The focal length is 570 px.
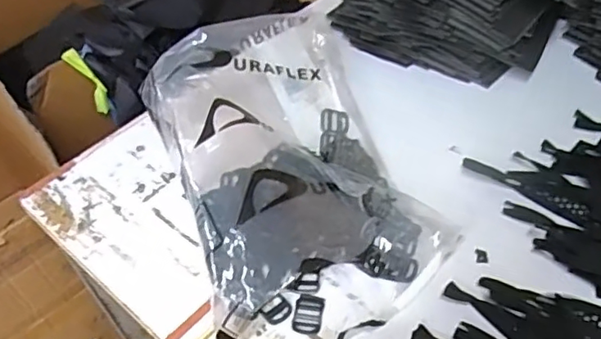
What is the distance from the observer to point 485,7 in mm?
634

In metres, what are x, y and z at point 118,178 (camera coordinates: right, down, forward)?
(-0.206, 0.011, 0.651)

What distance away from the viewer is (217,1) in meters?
0.957

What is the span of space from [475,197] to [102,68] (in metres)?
0.709

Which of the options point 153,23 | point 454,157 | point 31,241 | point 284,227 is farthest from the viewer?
point 153,23

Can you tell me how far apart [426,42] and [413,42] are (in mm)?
15

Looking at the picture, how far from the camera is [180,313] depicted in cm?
53.1

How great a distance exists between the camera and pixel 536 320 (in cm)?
49.0

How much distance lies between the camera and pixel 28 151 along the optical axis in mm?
1548

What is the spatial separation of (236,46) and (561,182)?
1.203 ft

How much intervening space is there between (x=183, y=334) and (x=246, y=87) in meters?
0.295

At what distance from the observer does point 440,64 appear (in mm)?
718

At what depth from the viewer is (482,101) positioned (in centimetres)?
69.5

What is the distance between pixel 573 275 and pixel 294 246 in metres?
0.266

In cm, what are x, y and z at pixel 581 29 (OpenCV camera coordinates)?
(36.8, -18.4, 73.1)

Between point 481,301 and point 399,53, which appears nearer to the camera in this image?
point 481,301

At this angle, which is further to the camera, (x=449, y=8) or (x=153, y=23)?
(x=153, y=23)

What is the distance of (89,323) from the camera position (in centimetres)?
100.8

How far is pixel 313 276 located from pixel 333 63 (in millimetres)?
241

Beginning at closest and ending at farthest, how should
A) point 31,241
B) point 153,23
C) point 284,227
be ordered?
point 284,227, point 31,241, point 153,23

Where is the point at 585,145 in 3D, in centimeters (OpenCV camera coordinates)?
(31.2, -2.6, 60.8)

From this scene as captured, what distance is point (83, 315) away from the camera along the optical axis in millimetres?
995

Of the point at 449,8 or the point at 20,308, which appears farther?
the point at 20,308
